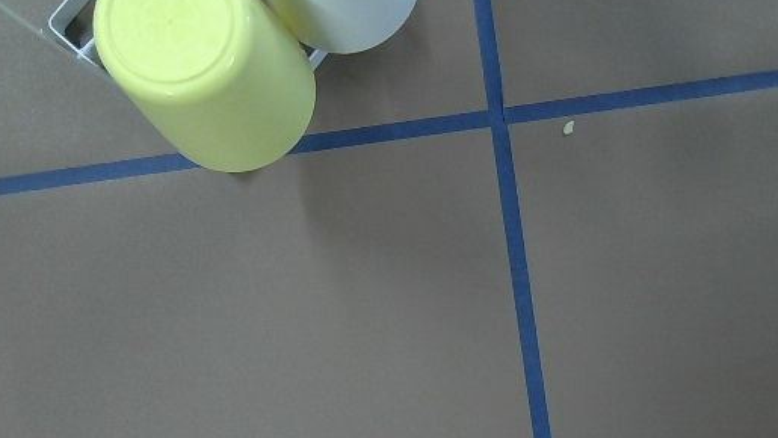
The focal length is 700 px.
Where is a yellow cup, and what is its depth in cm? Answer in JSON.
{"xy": [192, 46], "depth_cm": 24.3}
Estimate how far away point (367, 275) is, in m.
0.398
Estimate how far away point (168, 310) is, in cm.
39.8
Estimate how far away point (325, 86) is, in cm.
40.0
